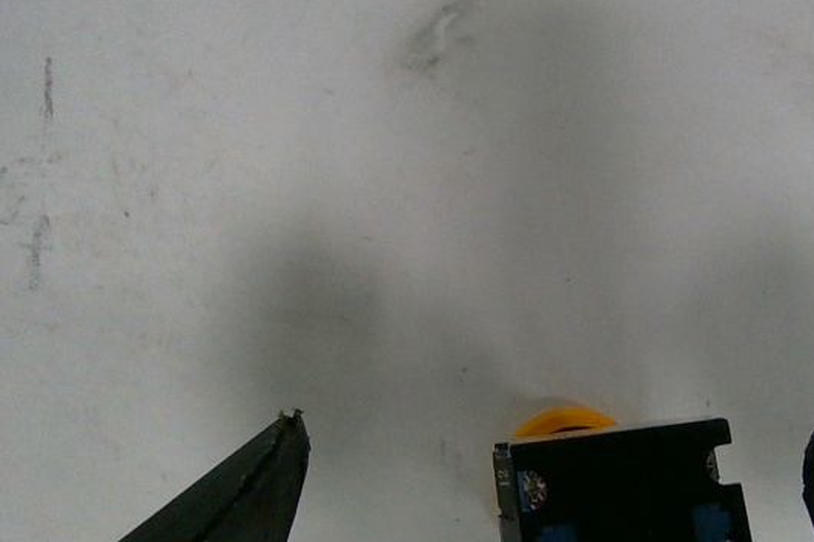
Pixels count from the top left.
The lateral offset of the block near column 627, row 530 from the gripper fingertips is 0.010 m right.
